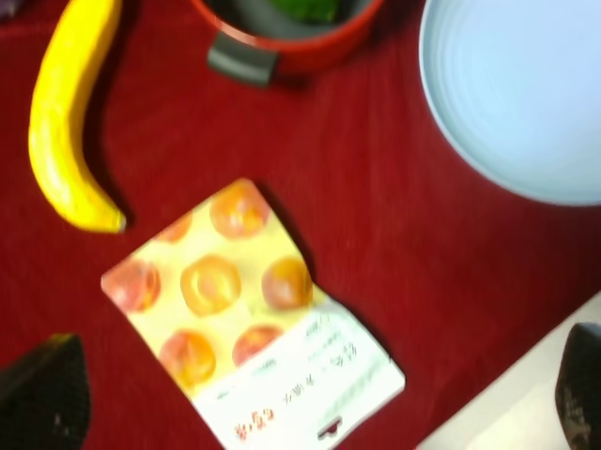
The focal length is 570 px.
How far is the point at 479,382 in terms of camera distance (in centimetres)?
42.7

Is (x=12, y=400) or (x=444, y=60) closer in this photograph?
(x=12, y=400)

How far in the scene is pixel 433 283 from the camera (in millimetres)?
428

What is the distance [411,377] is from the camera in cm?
42.5

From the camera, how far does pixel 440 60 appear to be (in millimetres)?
427

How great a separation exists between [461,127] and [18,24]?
0.34m

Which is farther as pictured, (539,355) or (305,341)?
(539,355)

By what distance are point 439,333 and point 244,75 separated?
0.766ft

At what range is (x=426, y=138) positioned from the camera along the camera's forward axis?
1.421ft

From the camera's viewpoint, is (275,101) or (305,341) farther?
(275,101)

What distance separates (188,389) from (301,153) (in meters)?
0.19

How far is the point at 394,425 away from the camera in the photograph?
424 mm

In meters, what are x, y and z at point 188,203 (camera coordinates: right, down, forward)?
(-0.088, -0.019, 0.427)

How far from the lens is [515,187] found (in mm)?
404

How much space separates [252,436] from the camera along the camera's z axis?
1.358 ft

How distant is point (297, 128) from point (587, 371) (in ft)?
1.12

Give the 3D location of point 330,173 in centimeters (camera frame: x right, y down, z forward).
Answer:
(1.8, -4.1, 43.0)

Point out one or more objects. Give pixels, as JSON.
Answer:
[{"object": "lime", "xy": [305, 8]}]
